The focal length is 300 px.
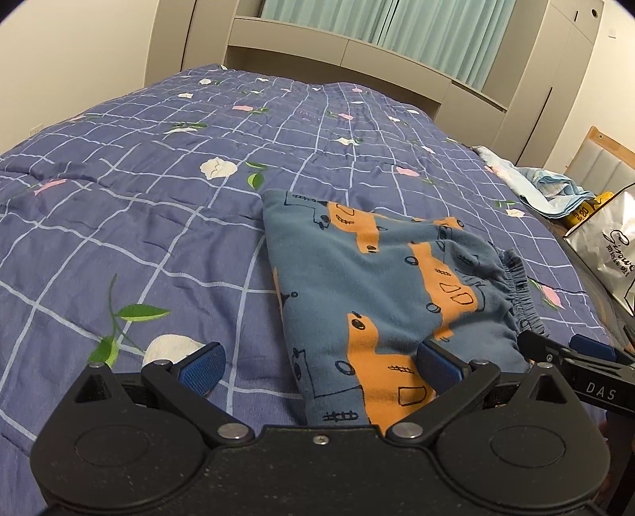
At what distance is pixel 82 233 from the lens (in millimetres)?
171

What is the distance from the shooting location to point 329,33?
129.7cm

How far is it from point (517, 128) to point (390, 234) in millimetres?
2137

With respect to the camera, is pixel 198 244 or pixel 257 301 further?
pixel 198 244

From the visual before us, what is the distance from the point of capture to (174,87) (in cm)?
60.2

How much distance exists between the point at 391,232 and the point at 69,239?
0.807 feet

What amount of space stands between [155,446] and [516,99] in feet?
7.495

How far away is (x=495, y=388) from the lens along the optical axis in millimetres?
80

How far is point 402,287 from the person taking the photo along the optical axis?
0.174 m

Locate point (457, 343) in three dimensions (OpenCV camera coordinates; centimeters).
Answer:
(8.1, 4.2, 16.1)

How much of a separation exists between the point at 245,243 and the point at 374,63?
1748 millimetres

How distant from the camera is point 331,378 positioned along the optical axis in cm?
12.5

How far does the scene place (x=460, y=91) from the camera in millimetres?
1469

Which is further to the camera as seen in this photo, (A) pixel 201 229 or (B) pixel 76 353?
(A) pixel 201 229

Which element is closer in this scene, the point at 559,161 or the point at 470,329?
the point at 470,329

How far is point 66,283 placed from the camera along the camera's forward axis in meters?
0.137

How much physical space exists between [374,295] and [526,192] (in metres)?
0.983

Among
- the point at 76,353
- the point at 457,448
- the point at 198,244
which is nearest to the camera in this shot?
the point at 457,448

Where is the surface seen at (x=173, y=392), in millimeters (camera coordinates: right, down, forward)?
(-43, 34, 73)

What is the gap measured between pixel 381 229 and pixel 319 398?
137mm

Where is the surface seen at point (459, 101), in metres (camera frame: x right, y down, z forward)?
(0.880, -1.096, 1.514)

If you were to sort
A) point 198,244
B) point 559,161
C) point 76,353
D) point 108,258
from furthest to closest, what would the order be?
point 559,161 > point 198,244 > point 108,258 > point 76,353

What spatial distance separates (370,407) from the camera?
4.68 inches
